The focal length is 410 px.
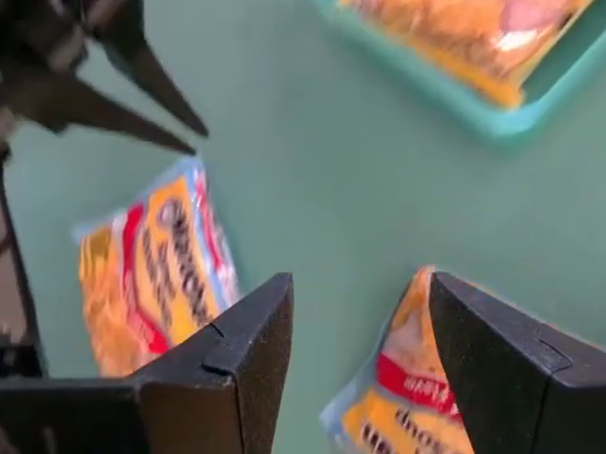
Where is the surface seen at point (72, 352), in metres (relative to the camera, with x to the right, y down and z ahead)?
(-0.185, 0.102, 0.343)

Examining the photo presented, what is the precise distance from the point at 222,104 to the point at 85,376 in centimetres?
24.4

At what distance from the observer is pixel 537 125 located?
8.99 inches

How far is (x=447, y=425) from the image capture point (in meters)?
0.186

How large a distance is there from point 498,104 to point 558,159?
46 mm

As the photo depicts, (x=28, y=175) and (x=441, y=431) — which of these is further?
(x=28, y=175)

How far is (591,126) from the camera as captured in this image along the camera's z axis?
216 millimetres

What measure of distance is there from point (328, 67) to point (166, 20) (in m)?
0.191

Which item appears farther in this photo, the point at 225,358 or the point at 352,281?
the point at 352,281

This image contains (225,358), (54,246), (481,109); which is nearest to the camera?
(225,358)

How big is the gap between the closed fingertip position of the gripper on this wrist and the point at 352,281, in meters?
0.153

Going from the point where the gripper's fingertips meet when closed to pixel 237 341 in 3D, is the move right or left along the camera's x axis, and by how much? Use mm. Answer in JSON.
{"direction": "left", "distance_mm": 30}

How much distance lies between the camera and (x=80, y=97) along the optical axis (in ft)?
0.700

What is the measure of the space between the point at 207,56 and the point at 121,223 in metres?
0.161

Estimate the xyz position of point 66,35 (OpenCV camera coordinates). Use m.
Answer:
(-0.112, -0.091, 0.202)

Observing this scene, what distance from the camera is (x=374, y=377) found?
0.725ft

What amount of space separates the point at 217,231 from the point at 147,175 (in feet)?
0.355

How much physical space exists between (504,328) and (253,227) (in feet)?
0.799

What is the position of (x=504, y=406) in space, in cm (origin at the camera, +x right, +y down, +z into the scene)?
(3.5, 3.1, 6.7)

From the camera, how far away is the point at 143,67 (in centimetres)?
22.7

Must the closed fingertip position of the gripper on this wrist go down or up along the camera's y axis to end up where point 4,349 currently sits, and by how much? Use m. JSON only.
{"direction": "down", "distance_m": 0.076}

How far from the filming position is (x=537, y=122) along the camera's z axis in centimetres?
22.8

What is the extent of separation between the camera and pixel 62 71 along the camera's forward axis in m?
0.208

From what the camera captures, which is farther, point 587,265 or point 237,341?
point 587,265

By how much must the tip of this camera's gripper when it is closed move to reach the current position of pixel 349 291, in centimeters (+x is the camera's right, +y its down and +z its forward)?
(1.1, 2.3, 15.1)

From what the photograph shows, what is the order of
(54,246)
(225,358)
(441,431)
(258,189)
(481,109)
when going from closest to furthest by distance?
1. (225,358)
2. (441,431)
3. (481,109)
4. (258,189)
5. (54,246)

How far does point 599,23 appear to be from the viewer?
21.6 cm
